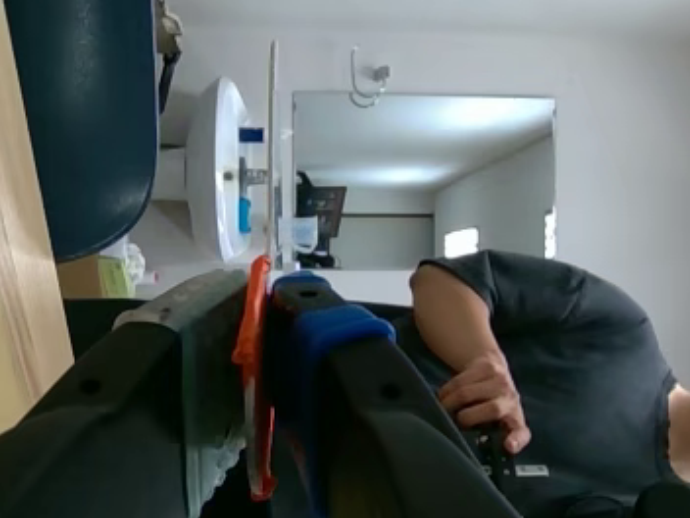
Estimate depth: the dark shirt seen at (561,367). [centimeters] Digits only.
107.5
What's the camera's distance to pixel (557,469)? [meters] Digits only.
1.080
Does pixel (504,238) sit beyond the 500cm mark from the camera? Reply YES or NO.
NO
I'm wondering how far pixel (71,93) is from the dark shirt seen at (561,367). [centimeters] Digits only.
77.2
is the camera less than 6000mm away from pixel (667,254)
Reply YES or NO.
YES
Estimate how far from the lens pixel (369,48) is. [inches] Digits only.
114.6
